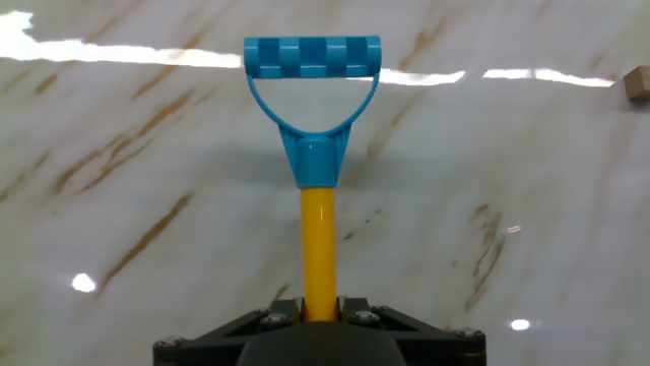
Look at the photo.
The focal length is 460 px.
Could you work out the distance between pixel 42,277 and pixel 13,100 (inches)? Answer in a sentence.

A string stretched from pixel 42,277 to pixel 13,100 would measure 5.1 in.

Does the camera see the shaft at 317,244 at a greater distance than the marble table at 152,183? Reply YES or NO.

NO

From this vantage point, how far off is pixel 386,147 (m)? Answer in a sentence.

The z-distance from the camera to pixel 386,147 is 0.328 m.

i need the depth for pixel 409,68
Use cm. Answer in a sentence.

The depth of pixel 409,68 is 34.3 cm.

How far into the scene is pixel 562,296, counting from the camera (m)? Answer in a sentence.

Pixel 562,296 sits 0.306 m from the camera.

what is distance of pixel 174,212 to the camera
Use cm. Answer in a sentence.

The estimated depth of pixel 174,212 from the camera is 31.5 cm.

